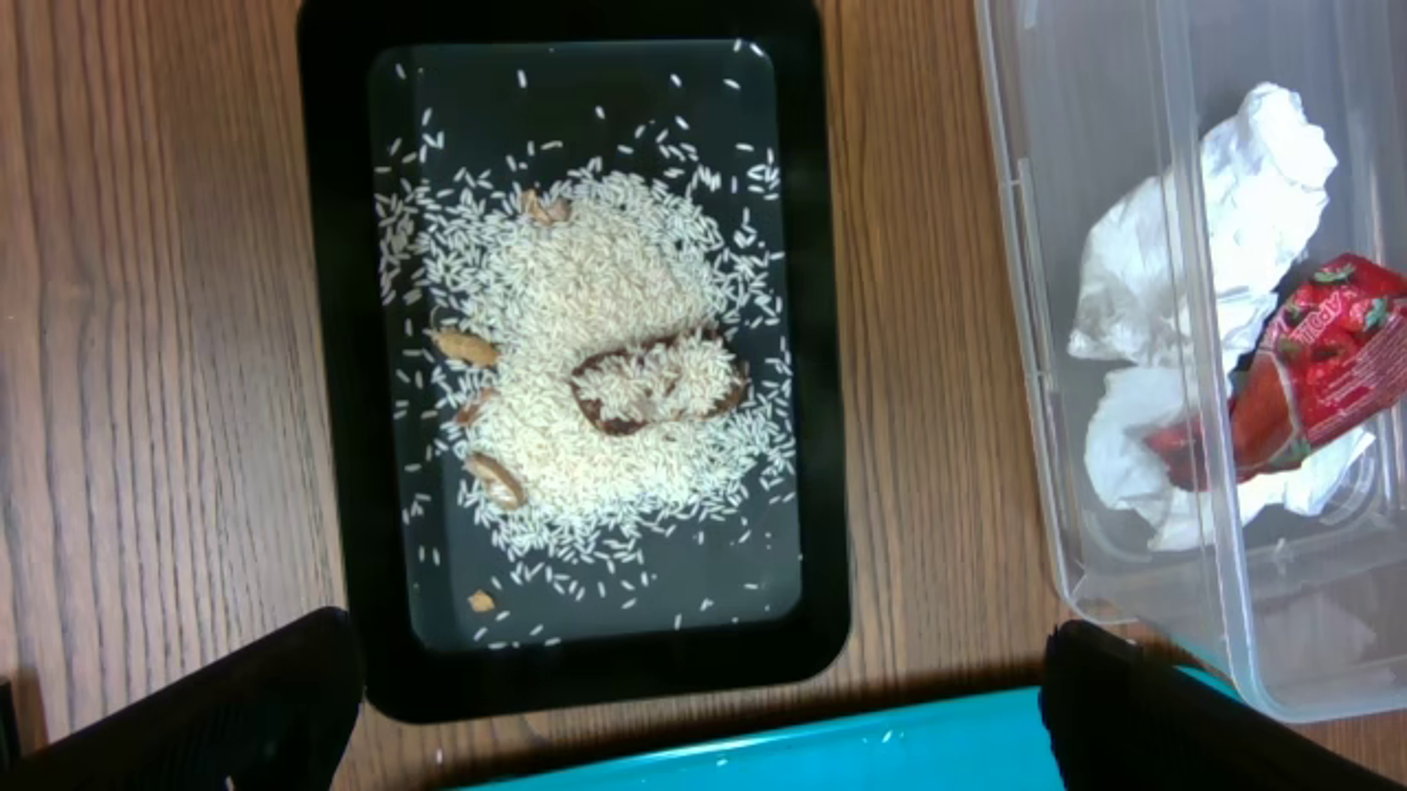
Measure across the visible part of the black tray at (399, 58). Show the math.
Physical size ≈ 20.9 cm
Opposite edges: (326, 363), (833, 334)
Apparent size = √((833 - 326)² + (363 - 334)²) = 508 px
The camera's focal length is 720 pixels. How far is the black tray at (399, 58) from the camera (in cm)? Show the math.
Depth = focal length × physical size / apparent size = 720 × 20.9 / 508 = 29.6 cm
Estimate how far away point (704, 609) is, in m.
0.310
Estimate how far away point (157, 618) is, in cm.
28.3
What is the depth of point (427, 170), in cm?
28.6
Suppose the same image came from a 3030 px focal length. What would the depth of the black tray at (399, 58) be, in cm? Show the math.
Depth = focal length × physical size / apparent size = 3030 × 20.9 / 508 = 124.7 cm
